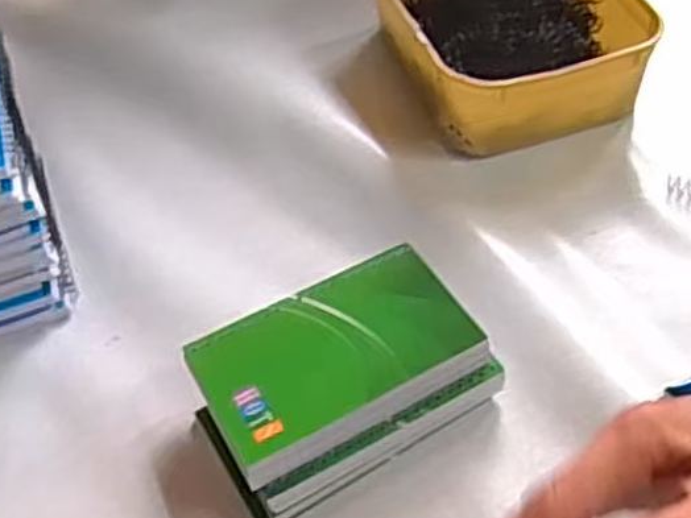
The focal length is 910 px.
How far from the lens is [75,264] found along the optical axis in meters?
0.560

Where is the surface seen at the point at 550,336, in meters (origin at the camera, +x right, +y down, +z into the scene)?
(0.112, 0.042, 0.487)

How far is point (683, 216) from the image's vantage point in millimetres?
541

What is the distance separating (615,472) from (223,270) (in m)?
0.307

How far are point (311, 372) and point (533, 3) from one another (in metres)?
0.307

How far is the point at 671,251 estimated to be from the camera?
52.4 centimetres

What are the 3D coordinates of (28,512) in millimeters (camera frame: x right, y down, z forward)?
(-146, 117, 454)

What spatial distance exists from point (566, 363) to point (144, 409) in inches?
8.70

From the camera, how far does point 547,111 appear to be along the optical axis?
55.6 centimetres

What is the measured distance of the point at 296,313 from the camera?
1.538 feet

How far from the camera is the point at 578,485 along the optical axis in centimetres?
29.8

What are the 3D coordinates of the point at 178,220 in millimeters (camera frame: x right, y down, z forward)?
(-101, -25, 582)

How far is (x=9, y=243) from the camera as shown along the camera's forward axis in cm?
49.5

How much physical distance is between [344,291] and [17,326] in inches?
7.40

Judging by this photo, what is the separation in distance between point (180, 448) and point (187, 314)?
89 millimetres

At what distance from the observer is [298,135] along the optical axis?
2.022ft

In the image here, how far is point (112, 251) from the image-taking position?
0.567m

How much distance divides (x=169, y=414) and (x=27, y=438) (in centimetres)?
6.9
